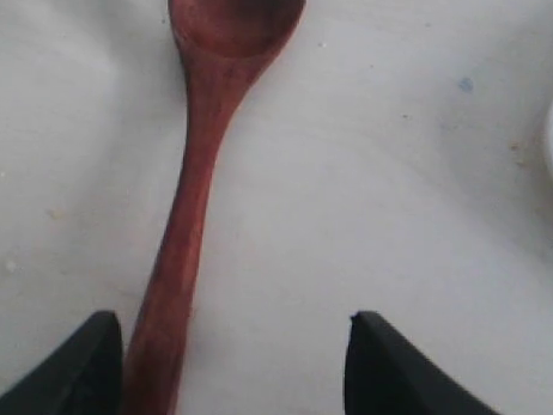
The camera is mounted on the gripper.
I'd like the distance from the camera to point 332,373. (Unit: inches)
Around 5.8 inches

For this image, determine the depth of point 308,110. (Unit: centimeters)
Around 17.9 centimeters

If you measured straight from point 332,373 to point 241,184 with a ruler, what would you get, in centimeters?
Around 5.7 centimeters

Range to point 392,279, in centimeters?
Around 15.9 centimeters

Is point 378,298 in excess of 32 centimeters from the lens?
No

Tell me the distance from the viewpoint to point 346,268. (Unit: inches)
Around 6.3 inches

